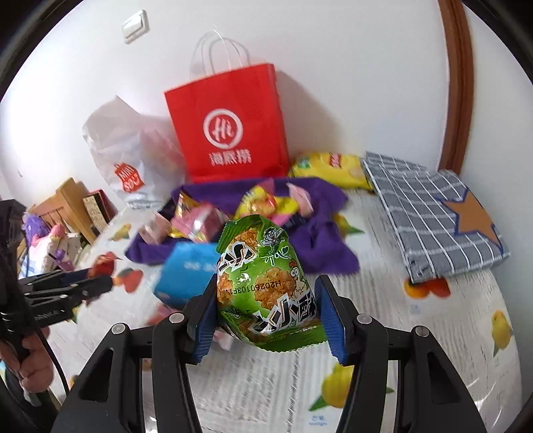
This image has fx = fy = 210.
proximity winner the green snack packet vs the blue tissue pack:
the green snack packet
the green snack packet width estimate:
4.5 cm
